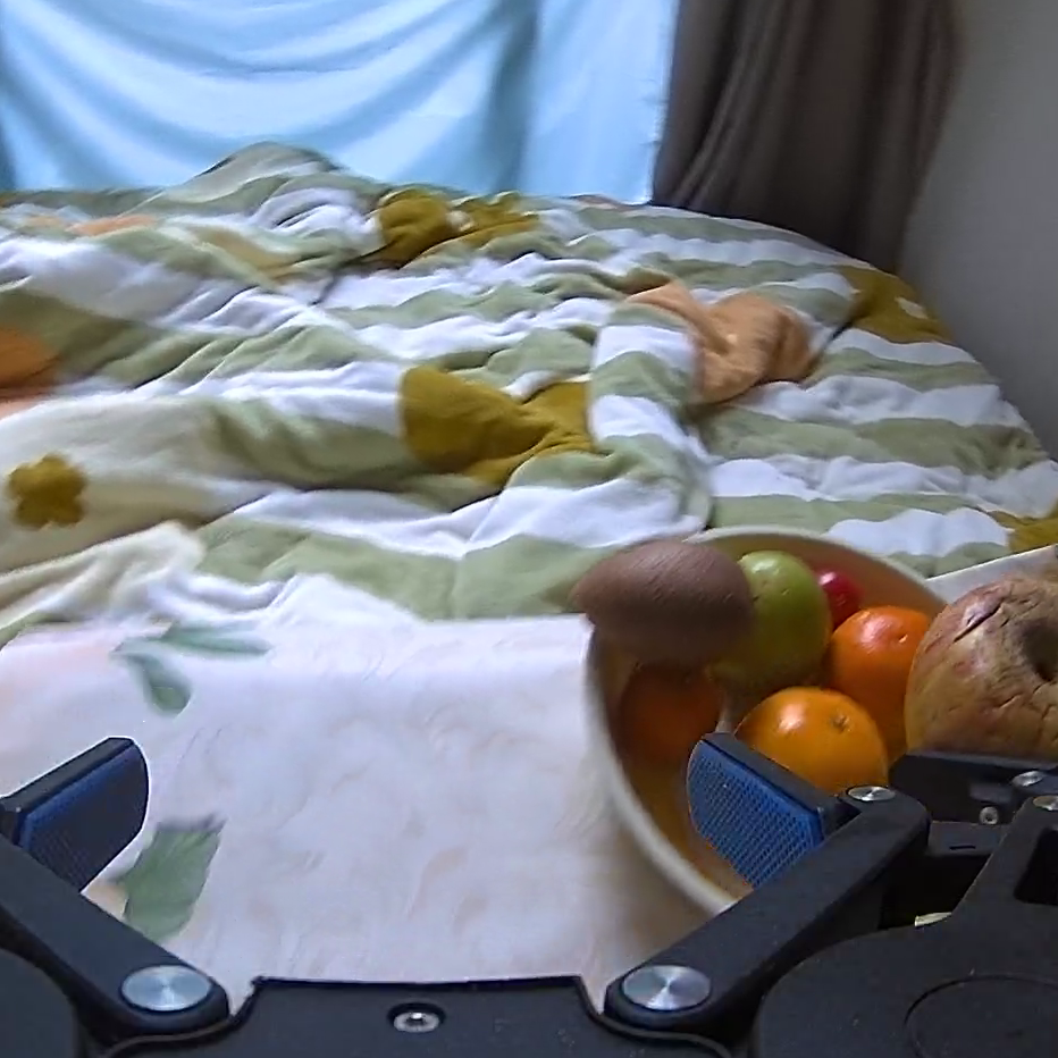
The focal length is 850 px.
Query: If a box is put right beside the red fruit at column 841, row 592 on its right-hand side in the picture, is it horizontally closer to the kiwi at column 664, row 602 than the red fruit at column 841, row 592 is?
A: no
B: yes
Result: A
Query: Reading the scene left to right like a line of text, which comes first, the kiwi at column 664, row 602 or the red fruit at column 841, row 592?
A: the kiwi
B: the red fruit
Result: A
